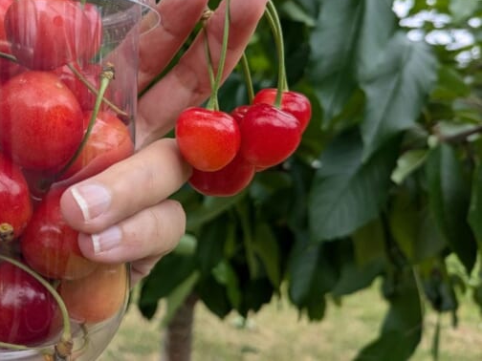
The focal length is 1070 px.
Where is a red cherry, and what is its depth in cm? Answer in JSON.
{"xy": [37, 120], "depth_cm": 30.3}
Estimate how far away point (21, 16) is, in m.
0.31
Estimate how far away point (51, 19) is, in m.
0.31
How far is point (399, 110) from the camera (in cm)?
48.3
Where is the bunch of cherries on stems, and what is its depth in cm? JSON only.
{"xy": [244, 124], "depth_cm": 33.7}
